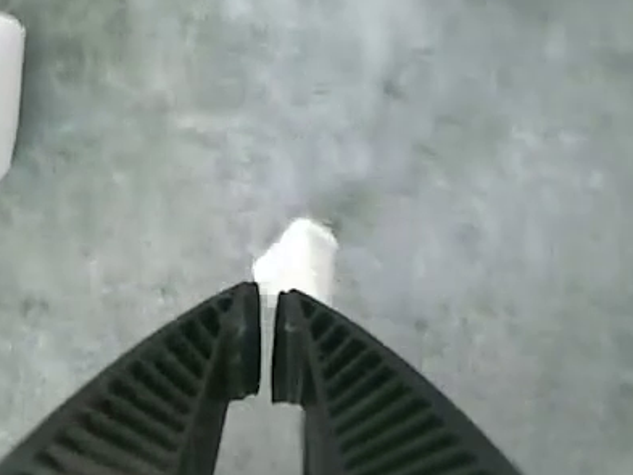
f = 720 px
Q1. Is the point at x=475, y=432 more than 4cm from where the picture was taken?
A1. yes

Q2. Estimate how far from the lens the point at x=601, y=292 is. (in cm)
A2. It's 22.8cm away.

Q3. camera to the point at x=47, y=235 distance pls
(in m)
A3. The point at x=47, y=235 sits about 0.225m away.

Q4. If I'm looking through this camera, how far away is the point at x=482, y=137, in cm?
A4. 20.7cm or so.

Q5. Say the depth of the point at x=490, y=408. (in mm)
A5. Depth: 249mm.

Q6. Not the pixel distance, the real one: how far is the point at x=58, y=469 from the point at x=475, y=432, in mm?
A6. Looks like 51mm.

